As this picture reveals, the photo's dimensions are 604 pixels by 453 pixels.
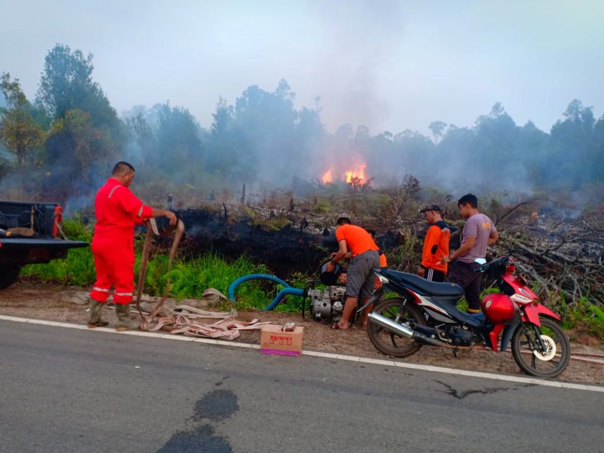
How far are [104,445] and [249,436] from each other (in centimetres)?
89

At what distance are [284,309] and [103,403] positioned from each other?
3908 mm

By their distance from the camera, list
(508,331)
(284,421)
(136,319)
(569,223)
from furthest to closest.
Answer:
(569,223)
(136,319)
(508,331)
(284,421)

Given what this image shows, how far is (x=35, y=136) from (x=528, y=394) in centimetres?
2173

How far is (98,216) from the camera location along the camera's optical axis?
17.3 feet

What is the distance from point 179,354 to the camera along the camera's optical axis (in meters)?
4.59

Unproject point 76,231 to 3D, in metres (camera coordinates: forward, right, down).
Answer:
(9.83, -4.91, 0.12)

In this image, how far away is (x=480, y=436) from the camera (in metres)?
3.23

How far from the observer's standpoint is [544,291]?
736 centimetres

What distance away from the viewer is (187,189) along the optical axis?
23960 millimetres

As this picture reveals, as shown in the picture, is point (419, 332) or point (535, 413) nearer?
point (535, 413)

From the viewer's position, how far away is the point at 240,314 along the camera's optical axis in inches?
253

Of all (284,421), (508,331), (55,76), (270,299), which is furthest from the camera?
(55,76)

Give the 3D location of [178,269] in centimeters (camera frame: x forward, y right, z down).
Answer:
(794, -217, 75)

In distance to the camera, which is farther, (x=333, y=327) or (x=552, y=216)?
(x=552, y=216)

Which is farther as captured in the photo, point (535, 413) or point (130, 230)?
point (130, 230)

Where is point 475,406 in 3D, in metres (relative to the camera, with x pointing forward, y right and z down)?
(3.76, 1.42, 1.47)

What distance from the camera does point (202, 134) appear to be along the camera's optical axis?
4332cm

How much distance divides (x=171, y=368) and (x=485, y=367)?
3225 millimetres

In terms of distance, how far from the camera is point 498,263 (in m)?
4.88

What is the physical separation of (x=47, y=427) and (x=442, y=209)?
1118 cm

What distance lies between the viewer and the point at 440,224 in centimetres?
638

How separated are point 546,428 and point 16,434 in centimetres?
367
